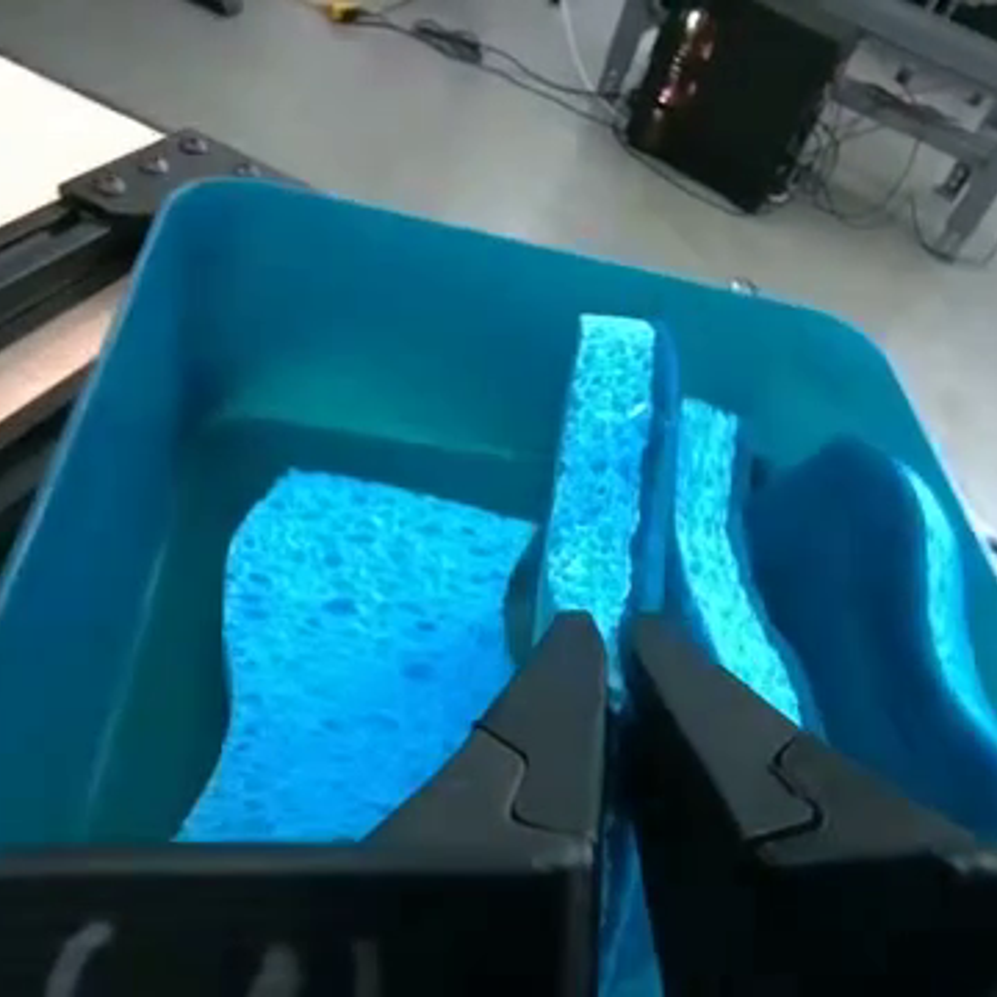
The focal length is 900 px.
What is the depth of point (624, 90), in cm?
274.4
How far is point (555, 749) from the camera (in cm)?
7.1
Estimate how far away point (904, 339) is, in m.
2.30
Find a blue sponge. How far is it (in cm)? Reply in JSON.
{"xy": [848, 524], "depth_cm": 20.6}
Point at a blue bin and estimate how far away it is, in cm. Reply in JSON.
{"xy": [344, 333], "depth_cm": 24.2}
